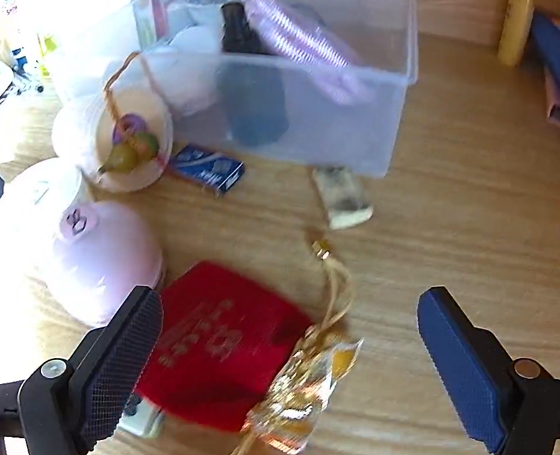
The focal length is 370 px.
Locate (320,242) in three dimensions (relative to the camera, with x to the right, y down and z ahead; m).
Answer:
(0.022, 0.008, 0.198)

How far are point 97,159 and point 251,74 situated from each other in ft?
0.32

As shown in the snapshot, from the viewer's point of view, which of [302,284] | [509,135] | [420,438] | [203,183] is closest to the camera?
[420,438]

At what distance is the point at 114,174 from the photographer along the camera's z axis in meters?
0.20

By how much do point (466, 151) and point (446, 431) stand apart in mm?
188

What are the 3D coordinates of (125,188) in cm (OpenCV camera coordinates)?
(-9.4, -2.3, 21.2)

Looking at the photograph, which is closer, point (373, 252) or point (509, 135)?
point (373, 252)

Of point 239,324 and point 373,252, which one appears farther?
point 373,252

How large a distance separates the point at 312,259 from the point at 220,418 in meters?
0.10

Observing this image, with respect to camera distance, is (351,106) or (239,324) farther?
(351,106)

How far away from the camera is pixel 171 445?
13.4cm

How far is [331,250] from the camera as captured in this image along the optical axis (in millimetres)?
195

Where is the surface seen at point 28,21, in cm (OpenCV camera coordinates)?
(-30.0, -23.3, 31.2)

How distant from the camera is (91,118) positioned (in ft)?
0.60

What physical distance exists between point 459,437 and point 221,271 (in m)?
0.14

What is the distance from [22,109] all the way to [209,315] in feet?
1.16

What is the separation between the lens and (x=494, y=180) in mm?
219

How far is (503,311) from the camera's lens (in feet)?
0.53

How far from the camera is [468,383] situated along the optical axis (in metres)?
0.07

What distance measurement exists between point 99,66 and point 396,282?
0.23 m

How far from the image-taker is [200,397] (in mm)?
130

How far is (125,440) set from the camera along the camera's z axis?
0.443ft

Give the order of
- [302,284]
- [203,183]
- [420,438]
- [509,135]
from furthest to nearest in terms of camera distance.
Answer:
[509,135], [203,183], [302,284], [420,438]
